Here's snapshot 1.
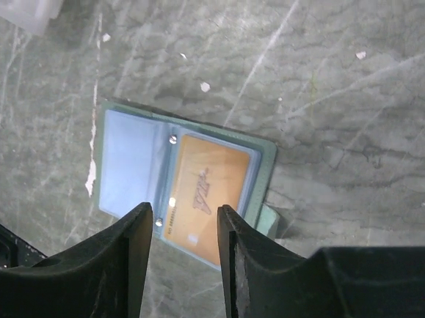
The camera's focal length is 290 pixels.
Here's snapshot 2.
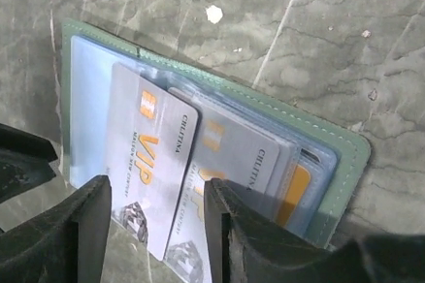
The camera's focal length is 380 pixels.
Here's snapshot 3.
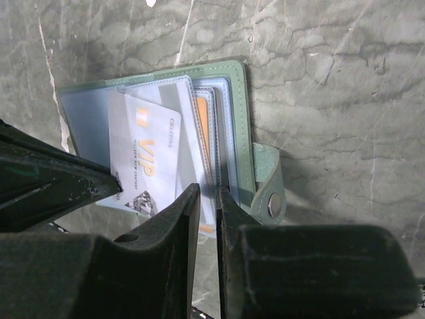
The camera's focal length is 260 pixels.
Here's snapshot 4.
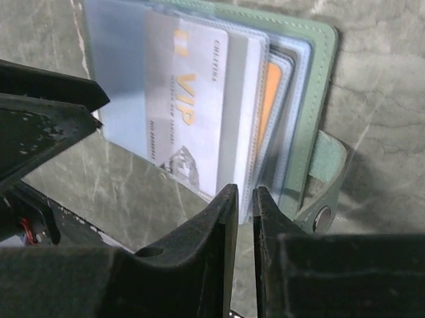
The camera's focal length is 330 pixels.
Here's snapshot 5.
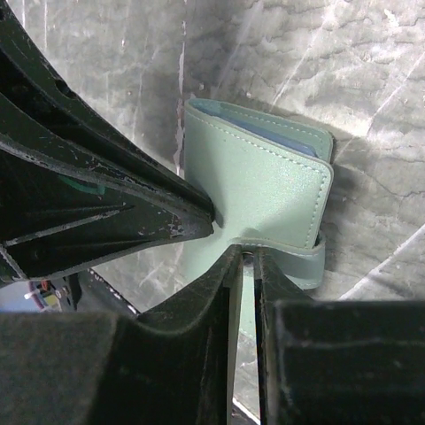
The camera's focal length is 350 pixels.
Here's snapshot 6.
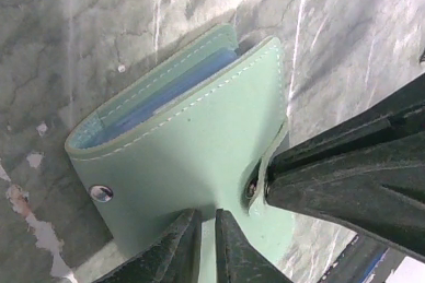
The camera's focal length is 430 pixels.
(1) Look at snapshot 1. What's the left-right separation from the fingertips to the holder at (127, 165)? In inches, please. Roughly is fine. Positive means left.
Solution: 2
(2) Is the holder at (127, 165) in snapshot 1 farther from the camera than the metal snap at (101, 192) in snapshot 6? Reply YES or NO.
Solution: YES
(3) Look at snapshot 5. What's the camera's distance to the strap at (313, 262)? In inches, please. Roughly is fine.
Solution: 6
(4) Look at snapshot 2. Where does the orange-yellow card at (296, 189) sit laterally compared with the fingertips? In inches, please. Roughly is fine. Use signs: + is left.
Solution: -2
